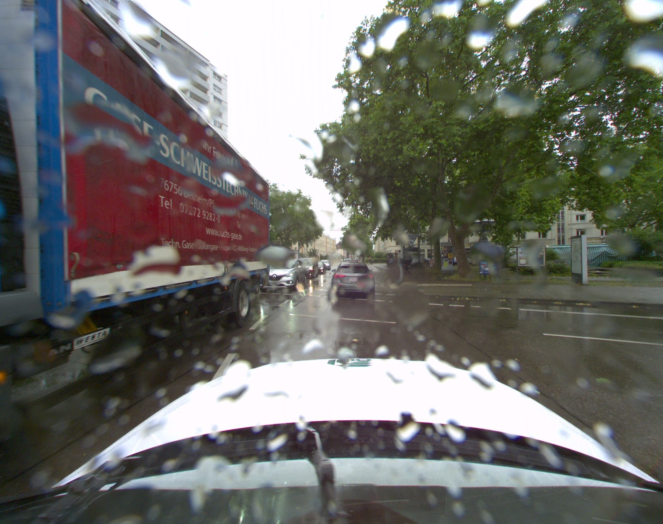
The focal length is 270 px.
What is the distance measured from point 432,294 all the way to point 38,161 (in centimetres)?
1177

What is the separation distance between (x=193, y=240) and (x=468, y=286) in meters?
13.2

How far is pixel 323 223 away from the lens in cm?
6402

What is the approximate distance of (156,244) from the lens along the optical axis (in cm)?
322

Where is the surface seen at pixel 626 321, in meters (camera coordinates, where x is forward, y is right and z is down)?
(6.41, 7.46, 1.47)

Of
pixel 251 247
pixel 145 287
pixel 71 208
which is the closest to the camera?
pixel 71 208

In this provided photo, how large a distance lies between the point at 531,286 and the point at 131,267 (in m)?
15.4

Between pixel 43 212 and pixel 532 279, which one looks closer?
pixel 43 212

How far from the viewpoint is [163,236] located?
3.40 metres

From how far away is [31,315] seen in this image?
211cm

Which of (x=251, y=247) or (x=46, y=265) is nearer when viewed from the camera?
(x=46, y=265)

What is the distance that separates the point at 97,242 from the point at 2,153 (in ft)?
2.63

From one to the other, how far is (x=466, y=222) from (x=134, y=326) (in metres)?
20.2

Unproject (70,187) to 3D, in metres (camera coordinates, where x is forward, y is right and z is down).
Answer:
(2.37, -2.18, -0.62)

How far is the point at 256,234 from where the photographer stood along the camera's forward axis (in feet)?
23.4

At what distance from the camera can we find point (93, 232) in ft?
8.13

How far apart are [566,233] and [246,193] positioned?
69.2m

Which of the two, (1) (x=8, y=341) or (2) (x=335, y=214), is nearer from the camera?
(1) (x=8, y=341)

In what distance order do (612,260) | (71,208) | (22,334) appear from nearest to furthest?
(22,334), (71,208), (612,260)

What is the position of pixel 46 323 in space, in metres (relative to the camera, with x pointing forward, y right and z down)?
(2.16, -2.15, 0.46)

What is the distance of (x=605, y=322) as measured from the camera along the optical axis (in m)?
6.30

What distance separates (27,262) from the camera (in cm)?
205

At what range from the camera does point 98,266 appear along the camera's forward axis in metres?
2.52
